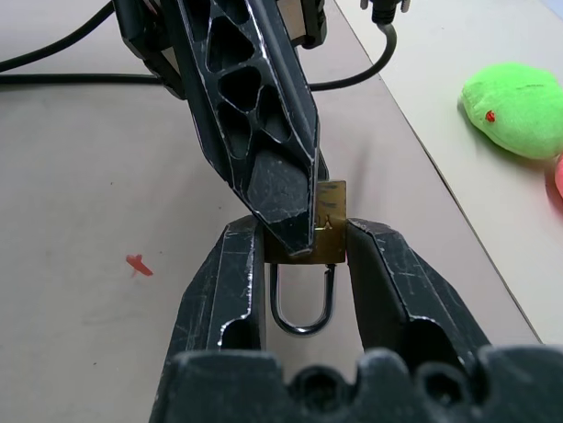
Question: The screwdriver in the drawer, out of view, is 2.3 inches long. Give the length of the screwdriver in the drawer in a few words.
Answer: 2.3 inches

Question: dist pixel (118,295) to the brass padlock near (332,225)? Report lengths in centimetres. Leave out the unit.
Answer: 12.4

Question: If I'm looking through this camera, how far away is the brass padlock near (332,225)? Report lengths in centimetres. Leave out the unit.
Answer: 9.4

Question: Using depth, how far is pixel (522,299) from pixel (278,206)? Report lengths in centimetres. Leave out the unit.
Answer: 20.1

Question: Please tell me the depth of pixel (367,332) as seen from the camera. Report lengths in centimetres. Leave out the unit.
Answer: 7.9

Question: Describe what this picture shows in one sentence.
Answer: A black robot gripper holds a brass padlock above a pale surface, with a second black robotic part reaching in from above and a fuzzy green object off to the right.

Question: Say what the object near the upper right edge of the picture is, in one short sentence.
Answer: It is a fuzzy, bright green rounded object with a small red spot.

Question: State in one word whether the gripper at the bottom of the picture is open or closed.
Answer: Closed

